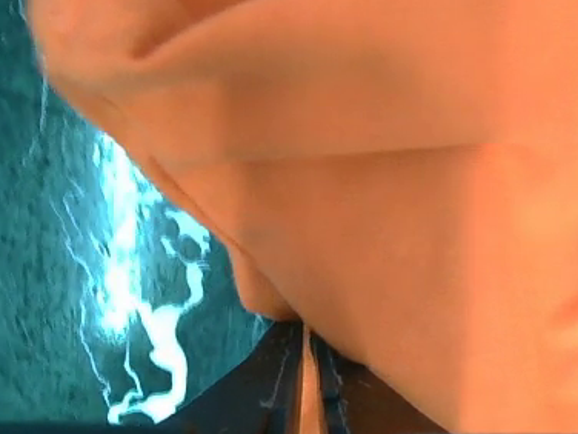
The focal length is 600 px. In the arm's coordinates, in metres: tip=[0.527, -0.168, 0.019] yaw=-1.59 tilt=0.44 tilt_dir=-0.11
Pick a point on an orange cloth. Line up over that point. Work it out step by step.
Orange cloth: pixel (478, 117)
Going straight down, the gripper lands at: (308, 323)
Gap right in the image: about 0.033 m
Gap up in the image: about 0.055 m
Image right, in the arm's axes = (cos(yaw), sin(yaw)) = (cos(-1.59), sin(-1.59)) = (-0.019, -1.000)
Image up, in the arm's axes = (-sin(yaw), cos(yaw)) = (1.000, -0.019)
Move = gap right * image right + gap up * image up = 0.033 * (-0.019, -1.000) + 0.055 * (1.000, -0.019) = (0.054, -0.034) m
Goal = tip + move = (0.527, -0.168) + (0.054, -0.034) = (0.581, -0.202) m
Length of the move = sqrt(0.054^2 + (-0.034)^2) = 0.064 m
Lined up before moving (within 0.02 m)? 0.064 >= 0.02, so no
